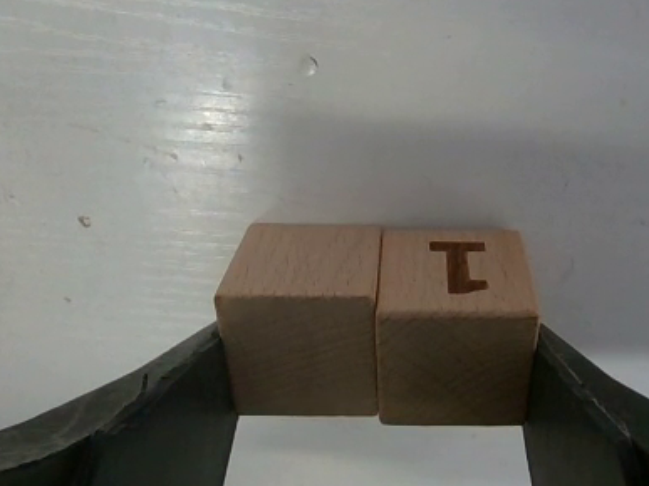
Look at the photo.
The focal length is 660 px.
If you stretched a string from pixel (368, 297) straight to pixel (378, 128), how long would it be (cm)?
Roughly 4 cm
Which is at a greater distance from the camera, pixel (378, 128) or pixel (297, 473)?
Pixel (297, 473)
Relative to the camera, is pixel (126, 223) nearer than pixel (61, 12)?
No
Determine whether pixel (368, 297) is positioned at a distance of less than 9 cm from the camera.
No
